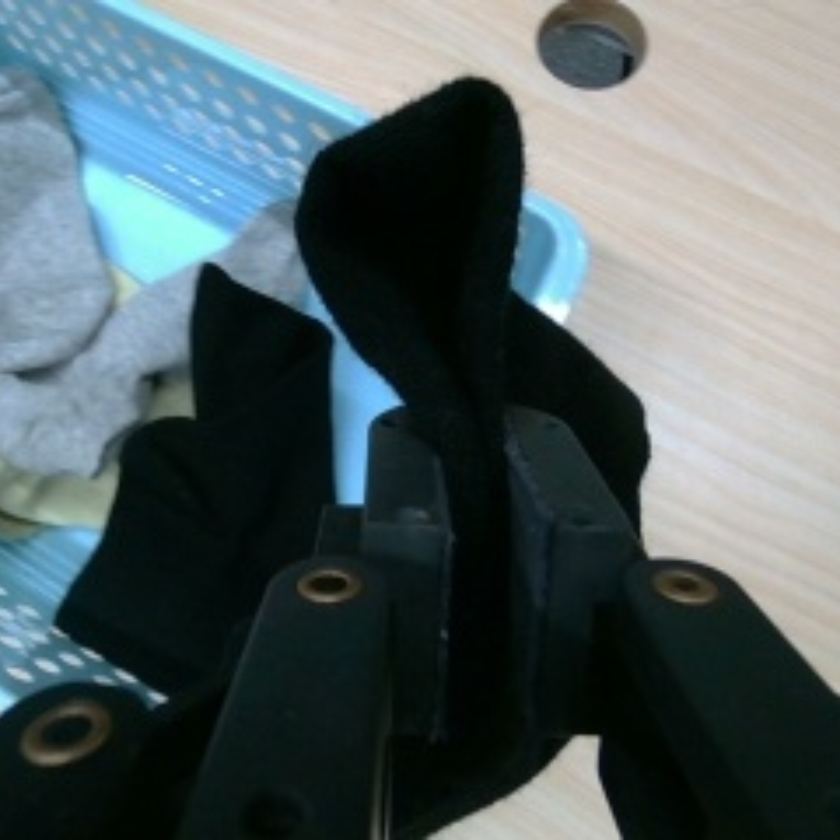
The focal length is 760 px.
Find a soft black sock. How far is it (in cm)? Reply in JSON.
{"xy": [229, 470], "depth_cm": 27.2}
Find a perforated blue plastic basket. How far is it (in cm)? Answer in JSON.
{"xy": [201, 131], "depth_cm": 30.9}
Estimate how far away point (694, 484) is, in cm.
29.7
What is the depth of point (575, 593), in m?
0.08
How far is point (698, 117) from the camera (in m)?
0.33
